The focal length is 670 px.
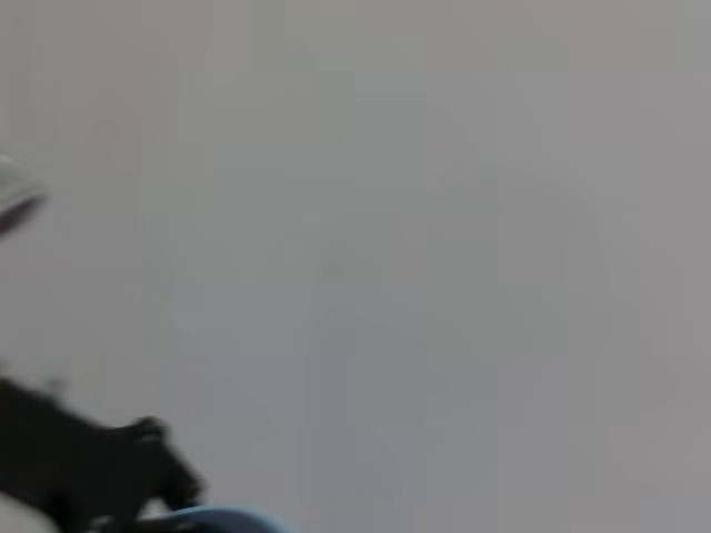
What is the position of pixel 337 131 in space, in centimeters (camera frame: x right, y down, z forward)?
(-1.9, -10.0, 49.4)

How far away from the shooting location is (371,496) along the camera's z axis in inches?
19.90

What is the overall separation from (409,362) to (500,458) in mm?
88

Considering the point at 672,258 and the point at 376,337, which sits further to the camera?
the point at 376,337

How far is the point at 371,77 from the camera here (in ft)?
1.55

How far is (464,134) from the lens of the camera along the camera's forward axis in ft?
1.44

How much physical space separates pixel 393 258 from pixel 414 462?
0.15 metres

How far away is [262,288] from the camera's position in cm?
55.4

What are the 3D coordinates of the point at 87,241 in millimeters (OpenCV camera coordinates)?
(-279, -27, 685)

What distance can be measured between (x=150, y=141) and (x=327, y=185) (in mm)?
202

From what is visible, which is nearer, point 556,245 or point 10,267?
point 556,245

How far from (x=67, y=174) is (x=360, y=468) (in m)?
0.42

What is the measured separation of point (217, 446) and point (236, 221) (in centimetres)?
20.5

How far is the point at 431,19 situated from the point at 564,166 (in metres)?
0.13

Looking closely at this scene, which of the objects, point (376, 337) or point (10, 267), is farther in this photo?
point (10, 267)

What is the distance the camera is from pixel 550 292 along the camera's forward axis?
42.3cm

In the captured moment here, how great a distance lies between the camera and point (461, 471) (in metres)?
0.46

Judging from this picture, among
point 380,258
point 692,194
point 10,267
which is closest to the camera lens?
point 692,194

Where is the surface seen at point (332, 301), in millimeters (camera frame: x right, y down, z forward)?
(-23, 26, 512)

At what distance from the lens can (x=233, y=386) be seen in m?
0.59

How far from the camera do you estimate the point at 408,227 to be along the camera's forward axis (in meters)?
0.47

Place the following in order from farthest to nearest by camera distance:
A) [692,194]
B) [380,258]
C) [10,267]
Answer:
1. [10,267]
2. [380,258]
3. [692,194]

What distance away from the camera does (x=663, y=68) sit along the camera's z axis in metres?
0.36
